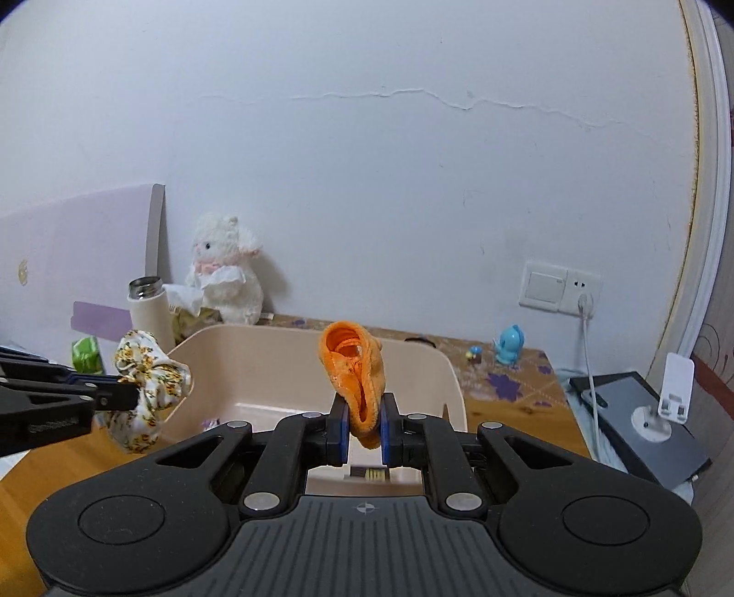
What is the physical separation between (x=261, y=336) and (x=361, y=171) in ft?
1.17

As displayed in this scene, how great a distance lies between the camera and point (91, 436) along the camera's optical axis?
0.33m

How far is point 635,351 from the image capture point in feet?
1.99

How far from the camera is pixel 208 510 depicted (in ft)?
0.17

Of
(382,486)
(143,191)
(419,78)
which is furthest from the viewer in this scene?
(143,191)

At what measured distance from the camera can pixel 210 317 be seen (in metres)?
0.55

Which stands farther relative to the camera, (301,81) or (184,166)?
(184,166)

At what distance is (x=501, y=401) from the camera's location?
484 millimetres

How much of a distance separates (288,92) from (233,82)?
0.436ft

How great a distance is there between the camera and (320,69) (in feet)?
1.64

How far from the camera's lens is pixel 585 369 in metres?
0.64

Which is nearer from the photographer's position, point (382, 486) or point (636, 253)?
point (382, 486)

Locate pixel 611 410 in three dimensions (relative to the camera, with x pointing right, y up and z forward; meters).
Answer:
(0.450, -0.164, 0.500)

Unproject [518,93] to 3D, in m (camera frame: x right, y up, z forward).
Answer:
(0.265, 0.403, 0.463)

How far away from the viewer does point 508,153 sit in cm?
51.4

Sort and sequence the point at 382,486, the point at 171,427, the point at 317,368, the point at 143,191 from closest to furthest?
the point at 382,486 → the point at 171,427 → the point at 317,368 → the point at 143,191

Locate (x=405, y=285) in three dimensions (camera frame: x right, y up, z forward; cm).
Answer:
(7.0, 6.8, 64.8)

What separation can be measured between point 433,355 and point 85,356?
426mm

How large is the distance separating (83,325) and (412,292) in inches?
34.99

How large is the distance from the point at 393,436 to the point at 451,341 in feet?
1.89

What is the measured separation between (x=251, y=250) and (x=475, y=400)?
17.81 inches

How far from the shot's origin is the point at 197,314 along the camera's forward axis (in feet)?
1.74

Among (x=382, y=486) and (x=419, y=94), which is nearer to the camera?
(x=382, y=486)
